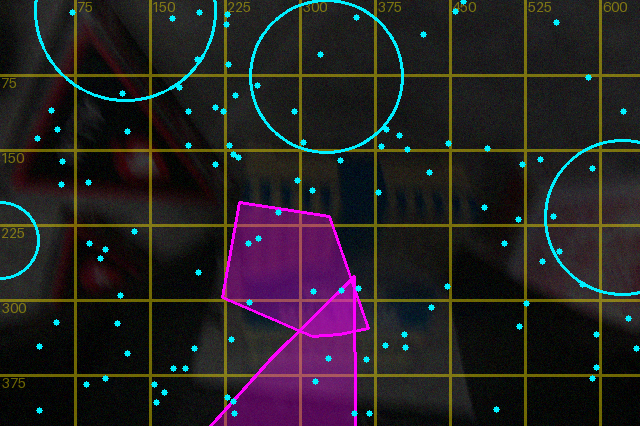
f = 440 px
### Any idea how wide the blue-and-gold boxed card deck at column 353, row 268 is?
0.063 m.

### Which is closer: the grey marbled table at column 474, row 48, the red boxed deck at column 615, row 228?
The grey marbled table.

